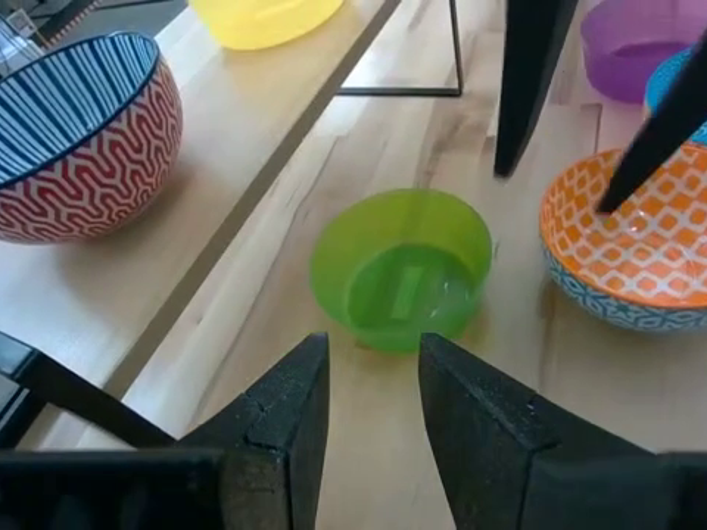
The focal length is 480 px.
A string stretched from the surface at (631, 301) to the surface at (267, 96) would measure 21.8 cm.
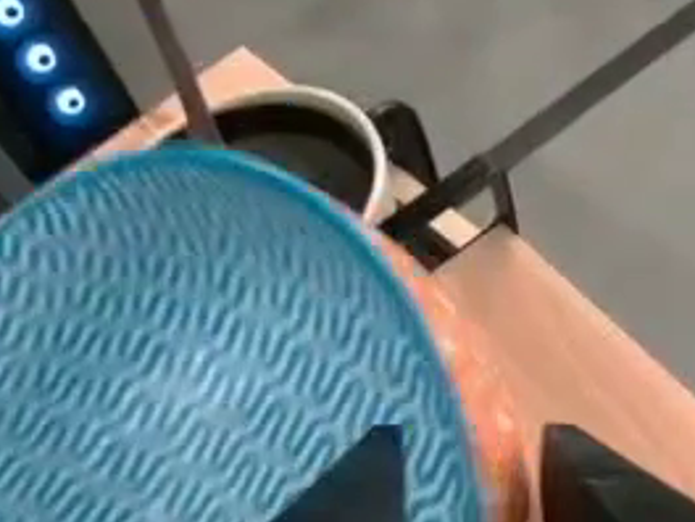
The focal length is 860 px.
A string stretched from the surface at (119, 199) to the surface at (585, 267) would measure 129.5 cm.
